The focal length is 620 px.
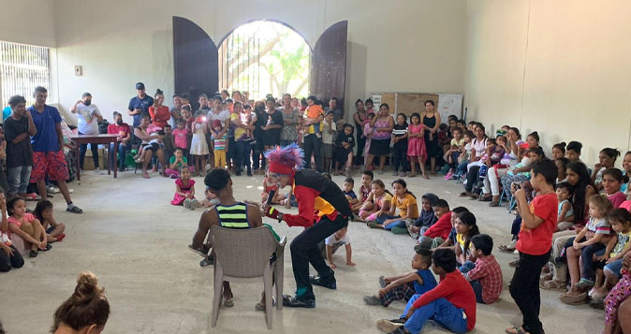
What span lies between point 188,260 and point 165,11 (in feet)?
24.2

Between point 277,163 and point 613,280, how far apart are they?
2462 mm

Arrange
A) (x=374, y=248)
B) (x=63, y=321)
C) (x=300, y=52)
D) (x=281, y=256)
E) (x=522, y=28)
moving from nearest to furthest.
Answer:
(x=63, y=321) → (x=281, y=256) → (x=374, y=248) → (x=522, y=28) → (x=300, y=52)

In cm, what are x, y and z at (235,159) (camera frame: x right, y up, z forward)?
(-134, 12, 1033)

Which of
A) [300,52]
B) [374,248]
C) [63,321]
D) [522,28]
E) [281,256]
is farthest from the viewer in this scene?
[300,52]

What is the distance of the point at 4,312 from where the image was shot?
166 inches

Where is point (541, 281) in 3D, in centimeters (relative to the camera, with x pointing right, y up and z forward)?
(184, -93, 509)

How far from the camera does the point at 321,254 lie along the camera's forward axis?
5059 millimetres

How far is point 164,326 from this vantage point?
407 centimetres

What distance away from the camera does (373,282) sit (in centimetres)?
507

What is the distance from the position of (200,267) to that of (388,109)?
262 inches

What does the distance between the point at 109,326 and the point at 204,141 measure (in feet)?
20.9

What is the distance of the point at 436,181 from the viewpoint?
1003 cm

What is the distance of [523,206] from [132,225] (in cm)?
447

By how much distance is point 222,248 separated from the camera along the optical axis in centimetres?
395

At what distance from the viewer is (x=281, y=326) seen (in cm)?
412

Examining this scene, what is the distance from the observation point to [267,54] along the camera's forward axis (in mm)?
18226

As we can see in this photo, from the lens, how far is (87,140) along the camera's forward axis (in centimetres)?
963

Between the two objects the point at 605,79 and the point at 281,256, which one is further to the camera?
the point at 605,79

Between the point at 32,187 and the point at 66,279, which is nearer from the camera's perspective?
the point at 66,279

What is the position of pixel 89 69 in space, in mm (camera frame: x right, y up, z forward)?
(-4302, 1852, 11699)

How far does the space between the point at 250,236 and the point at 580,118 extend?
18.9 ft

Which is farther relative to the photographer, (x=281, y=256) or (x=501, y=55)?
(x=501, y=55)
